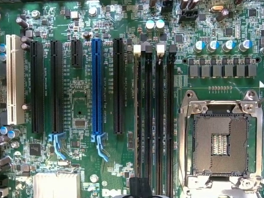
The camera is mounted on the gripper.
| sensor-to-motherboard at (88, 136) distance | 19.3 cm |
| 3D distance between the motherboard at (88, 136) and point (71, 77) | 6.2 cm |
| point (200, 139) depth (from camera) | 18.7 cm |
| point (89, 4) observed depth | 19.6 cm |
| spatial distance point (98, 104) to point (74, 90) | 3.1 cm |
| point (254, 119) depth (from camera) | 18.7 cm |
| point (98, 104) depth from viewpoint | 18.5 cm |
